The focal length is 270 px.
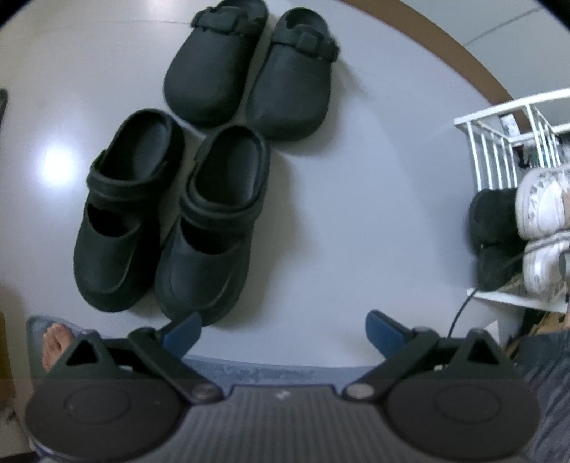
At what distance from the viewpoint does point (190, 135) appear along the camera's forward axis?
1.060 feet

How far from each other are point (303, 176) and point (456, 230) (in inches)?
14.25

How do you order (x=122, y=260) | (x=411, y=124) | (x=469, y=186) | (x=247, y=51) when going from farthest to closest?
(x=469, y=186) → (x=411, y=124) → (x=247, y=51) → (x=122, y=260)

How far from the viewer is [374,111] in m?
0.40

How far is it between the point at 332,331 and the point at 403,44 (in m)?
0.64

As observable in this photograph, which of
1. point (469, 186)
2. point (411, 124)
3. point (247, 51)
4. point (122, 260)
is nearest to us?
point (122, 260)

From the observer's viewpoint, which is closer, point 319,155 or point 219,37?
point 219,37

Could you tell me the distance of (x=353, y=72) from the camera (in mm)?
390

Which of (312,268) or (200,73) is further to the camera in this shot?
(312,268)

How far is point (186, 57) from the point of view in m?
0.26

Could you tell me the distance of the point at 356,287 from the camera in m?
0.41

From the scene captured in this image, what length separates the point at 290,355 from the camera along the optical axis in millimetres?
380

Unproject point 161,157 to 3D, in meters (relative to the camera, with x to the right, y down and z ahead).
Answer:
(-0.136, -0.104, 0.259)

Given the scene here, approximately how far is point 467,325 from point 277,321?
488mm

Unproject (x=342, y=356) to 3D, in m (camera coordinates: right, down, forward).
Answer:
(0.101, 0.178, 0.406)

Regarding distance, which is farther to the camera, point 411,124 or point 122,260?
point 411,124

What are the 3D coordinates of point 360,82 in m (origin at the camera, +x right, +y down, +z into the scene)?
(0.142, -0.308, 0.394)

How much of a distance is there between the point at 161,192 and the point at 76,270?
14.3 cm

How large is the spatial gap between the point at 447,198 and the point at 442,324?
270mm

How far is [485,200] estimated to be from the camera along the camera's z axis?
0.40m

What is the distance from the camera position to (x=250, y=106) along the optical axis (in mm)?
312

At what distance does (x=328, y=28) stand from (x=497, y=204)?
460mm

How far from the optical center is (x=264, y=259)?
1.188ft
